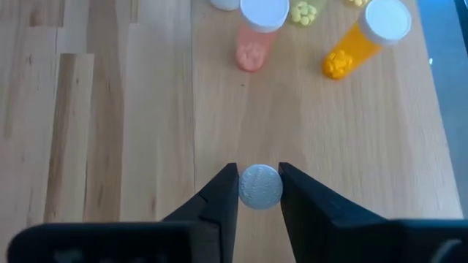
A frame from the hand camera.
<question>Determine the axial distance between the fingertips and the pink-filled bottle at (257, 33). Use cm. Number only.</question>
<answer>4.6</answer>
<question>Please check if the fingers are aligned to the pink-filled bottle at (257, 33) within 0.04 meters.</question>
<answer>No.</answer>
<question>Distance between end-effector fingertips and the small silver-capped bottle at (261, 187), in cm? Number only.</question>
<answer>1.3</answer>
